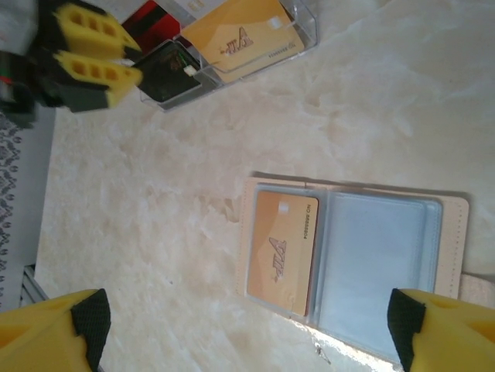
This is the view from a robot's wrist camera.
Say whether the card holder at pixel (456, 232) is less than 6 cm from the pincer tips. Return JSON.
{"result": false}
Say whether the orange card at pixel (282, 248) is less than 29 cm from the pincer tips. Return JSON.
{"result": true}
